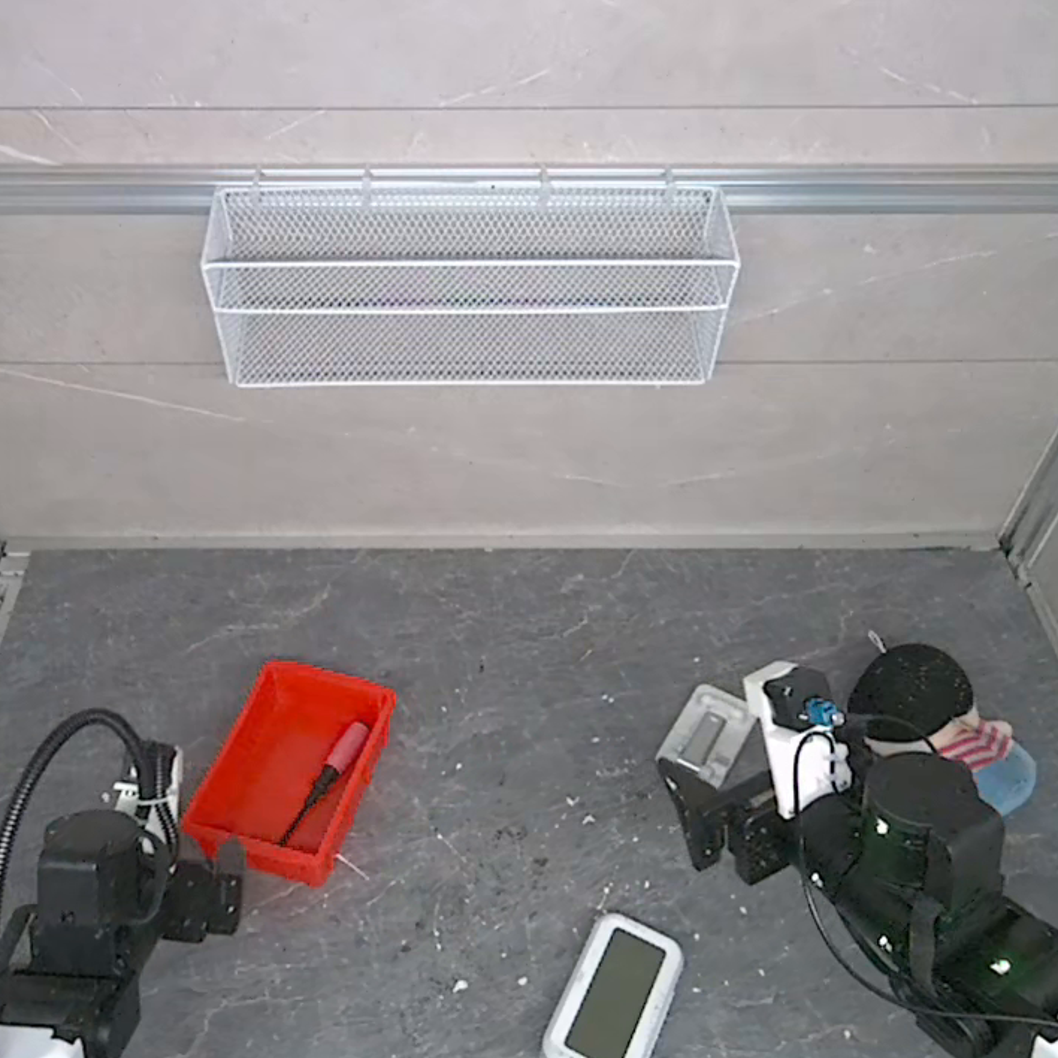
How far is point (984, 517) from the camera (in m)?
1.237
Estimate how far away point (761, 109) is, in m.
0.898
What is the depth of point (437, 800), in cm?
102.8
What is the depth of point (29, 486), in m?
1.199
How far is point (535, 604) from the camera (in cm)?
118.5
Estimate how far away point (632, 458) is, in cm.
119.2
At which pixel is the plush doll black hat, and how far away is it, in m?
(909, 688), 1.000 m
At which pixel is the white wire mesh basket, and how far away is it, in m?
(293, 304), 0.959 m
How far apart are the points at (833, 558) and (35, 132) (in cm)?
90.4
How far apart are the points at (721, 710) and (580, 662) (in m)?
0.152
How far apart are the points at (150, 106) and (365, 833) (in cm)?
64.9
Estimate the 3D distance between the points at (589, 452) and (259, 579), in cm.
38.9
